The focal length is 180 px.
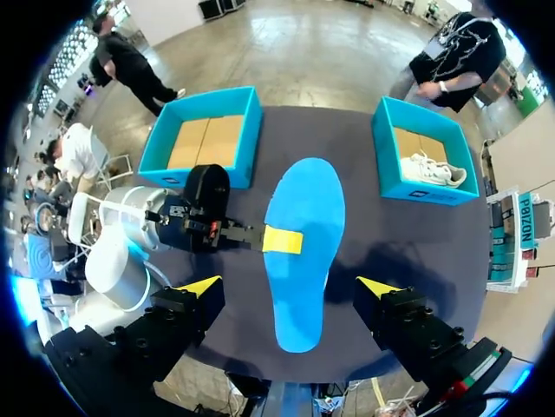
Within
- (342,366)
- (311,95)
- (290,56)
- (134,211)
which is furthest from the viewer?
(290,56)

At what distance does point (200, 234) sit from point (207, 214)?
2.5 cm

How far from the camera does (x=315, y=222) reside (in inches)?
7.70

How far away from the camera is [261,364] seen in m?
0.439

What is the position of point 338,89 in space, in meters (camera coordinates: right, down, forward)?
(0.512, -1.307, 1.549)

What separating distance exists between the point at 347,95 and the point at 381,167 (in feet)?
4.932

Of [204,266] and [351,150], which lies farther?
[351,150]

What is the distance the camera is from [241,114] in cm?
58.7

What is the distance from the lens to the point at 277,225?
198 millimetres

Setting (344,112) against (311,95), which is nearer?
(344,112)

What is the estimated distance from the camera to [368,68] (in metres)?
1.630

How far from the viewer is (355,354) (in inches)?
16.87

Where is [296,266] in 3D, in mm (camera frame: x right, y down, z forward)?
(7, 56, 189)

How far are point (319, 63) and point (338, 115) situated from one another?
181.8cm

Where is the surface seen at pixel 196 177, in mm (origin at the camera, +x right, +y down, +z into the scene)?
(-108, -42, 190)

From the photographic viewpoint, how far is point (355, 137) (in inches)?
22.11

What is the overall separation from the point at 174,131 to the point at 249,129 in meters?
0.374

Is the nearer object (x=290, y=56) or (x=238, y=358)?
(x=238, y=358)

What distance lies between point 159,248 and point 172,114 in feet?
1.982

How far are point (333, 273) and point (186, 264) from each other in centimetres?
46.5

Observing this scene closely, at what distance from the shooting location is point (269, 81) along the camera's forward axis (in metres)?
1.607

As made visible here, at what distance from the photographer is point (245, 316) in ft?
1.560

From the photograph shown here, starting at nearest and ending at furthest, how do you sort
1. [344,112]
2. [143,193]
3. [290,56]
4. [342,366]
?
1. [143,193]
2. [342,366]
3. [344,112]
4. [290,56]
